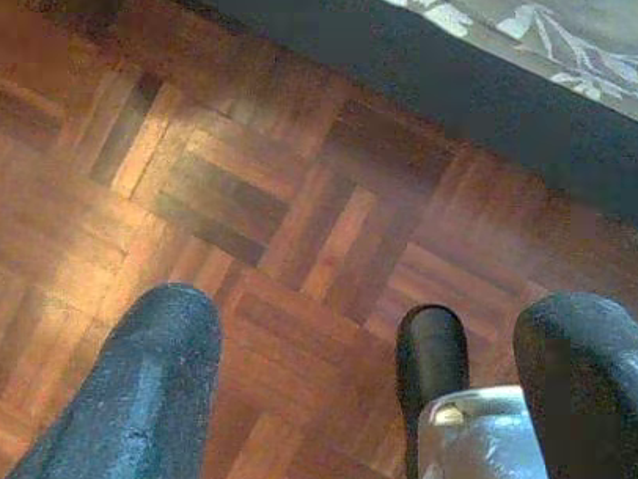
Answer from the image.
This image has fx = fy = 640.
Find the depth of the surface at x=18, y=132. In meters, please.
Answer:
I'd estimate 0.668m.
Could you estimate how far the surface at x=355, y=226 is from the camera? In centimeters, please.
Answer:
It's about 66.3cm away.
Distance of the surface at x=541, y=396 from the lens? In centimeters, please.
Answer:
The camera is 9.5cm from the surface at x=541, y=396.
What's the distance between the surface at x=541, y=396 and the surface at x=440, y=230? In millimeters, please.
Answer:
My estimate is 575mm.
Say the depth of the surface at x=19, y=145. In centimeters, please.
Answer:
Maybe 66.8cm.
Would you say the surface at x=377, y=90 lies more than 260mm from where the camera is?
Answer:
yep
